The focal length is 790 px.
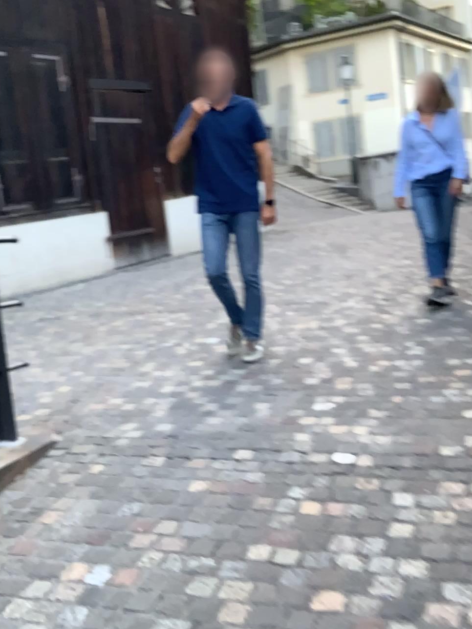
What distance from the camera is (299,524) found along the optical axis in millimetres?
2741

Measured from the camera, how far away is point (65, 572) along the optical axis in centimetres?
261

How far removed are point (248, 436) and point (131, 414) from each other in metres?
0.72

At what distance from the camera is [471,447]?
3168mm

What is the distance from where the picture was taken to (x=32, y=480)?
10.9 feet

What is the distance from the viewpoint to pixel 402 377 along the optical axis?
4.18 m

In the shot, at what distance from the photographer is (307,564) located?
2495 mm

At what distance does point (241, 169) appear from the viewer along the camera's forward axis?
15.1 feet

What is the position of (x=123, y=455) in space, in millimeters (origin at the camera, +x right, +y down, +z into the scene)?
(-497, 620, 3491)

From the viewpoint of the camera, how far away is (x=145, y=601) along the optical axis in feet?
7.84

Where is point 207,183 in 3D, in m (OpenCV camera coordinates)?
(-0.17, -0.78, 4.69)

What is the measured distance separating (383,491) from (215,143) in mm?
2482

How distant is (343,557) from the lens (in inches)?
98.6

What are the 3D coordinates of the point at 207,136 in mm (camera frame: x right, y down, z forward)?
(-165, -1053, 4628)
